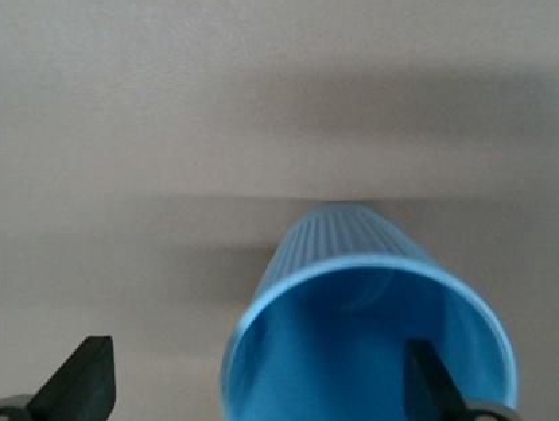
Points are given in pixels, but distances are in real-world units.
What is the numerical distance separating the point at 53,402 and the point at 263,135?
5.50 inches

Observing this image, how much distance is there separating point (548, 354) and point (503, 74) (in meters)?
0.137

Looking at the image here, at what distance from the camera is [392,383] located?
0.635ft

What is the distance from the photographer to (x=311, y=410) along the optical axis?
177 mm

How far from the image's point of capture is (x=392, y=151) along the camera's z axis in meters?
0.230

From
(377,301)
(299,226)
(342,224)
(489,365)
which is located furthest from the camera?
(377,301)

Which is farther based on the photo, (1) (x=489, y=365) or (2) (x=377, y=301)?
(2) (x=377, y=301)

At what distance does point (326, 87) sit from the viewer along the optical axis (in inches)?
8.78

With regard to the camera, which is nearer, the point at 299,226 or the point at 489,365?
the point at 489,365

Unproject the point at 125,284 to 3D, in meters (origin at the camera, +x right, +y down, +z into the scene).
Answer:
(-0.072, 0.034, 0.251)

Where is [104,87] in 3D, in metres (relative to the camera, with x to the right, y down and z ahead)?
(-0.076, -0.054, 0.226)

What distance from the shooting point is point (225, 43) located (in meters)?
0.219

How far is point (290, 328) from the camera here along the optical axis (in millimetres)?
223

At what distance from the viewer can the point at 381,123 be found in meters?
0.227

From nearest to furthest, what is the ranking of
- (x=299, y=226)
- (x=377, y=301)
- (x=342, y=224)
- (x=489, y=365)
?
(x=489, y=365) < (x=342, y=224) < (x=299, y=226) < (x=377, y=301)

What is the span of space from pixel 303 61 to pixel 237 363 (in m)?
0.130

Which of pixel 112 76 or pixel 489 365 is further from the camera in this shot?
pixel 112 76

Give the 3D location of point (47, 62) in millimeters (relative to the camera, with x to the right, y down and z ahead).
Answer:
(-100, -64, 224)

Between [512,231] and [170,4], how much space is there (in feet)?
0.599

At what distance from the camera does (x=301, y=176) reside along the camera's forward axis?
23.4cm

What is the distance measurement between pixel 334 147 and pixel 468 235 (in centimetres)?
7.4

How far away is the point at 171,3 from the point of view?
215 millimetres

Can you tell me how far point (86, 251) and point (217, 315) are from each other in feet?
0.223
